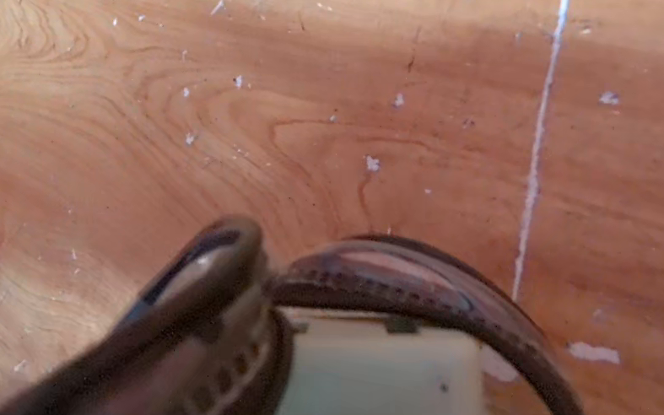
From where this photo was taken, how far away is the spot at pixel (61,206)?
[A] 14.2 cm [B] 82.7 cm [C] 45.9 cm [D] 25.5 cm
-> D
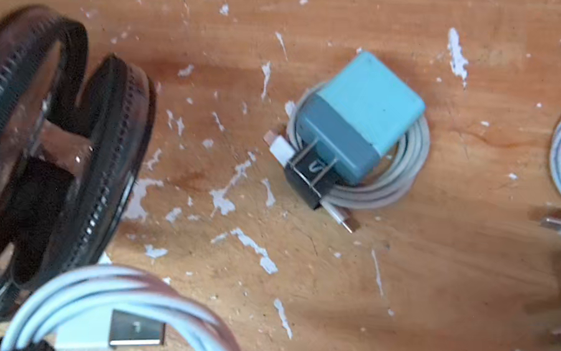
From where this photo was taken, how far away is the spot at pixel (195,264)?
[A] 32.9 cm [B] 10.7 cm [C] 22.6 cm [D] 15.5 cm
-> C
